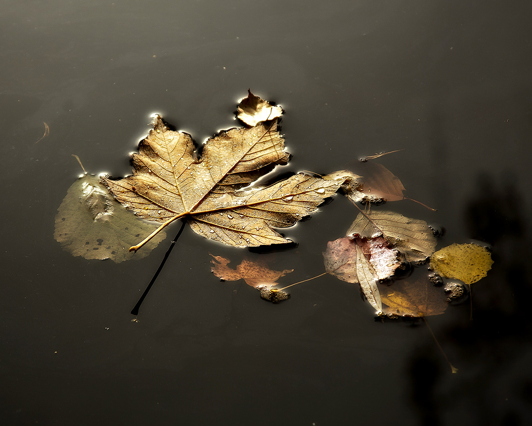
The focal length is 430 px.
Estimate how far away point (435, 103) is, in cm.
27.7
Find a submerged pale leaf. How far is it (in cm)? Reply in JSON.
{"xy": [98, 224], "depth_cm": 25.0}
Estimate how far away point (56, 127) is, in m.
0.280
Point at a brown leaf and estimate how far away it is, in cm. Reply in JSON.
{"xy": [220, 186], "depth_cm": 24.5}
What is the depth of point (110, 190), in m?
0.255
